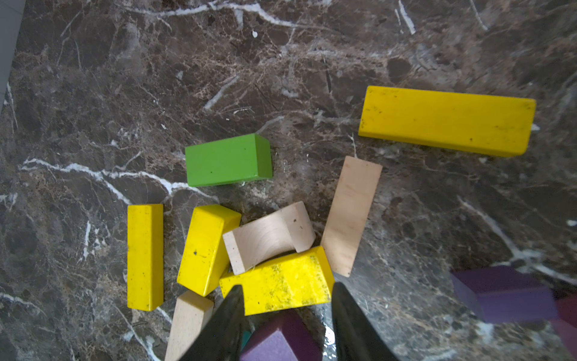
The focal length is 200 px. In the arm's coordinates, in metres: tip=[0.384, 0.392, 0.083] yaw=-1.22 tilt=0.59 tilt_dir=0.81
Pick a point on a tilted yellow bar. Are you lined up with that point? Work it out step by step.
Tilted yellow bar: pixel (278, 282)
Where the gripper would land: (306, 265)
Gap right in the image ≈ -0.021 m
Gap up in the image ≈ -0.015 m
Image right, in the arm's axes = (cos(yaw), sin(yaw)) = (cos(-1.22), sin(-1.22)) = (0.344, -0.939)
Image up, in the arm's axes = (-sin(yaw), cos(yaw)) = (0.939, 0.344)
Move = gap right × image right + gap up × image up = -0.021 × (0.344, -0.939) + (-0.015) × (0.939, 0.344) = (-0.021, 0.015) m
Goal = tip + move = (0.384, 0.392) + (-0.021, 0.015) = (0.363, 0.407) m
Distance to move = √((-0.021)² + 0.015²) = 0.026 m
Lined up (within 0.02 m)? 0.026 ≥ 0.02, so no
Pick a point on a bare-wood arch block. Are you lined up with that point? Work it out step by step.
Bare-wood arch block: pixel (269, 237)
Where the gripper would land: (306, 265)
Gap right in the image ≈ -0.032 m
Gap up in the image ≈ 0.013 m
Image right, in the arm's axes = (cos(yaw), sin(yaw)) = (cos(-1.22), sin(-1.22)) = (0.344, -0.939)
Image up, in the arm's axes = (-sin(yaw), cos(yaw)) = (0.939, 0.344)
Move = gap right × image right + gap up × image up = -0.032 × (0.344, -0.939) + 0.013 × (0.939, 0.344) = (0.001, 0.035) m
Goal = tip + move = (0.384, 0.392) + (0.001, 0.035) = (0.385, 0.427) m
Distance to move = √(0.001² + 0.035²) = 0.035 m
Lined up (within 0.02 m)? 0.035 ≥ 0.02, so no
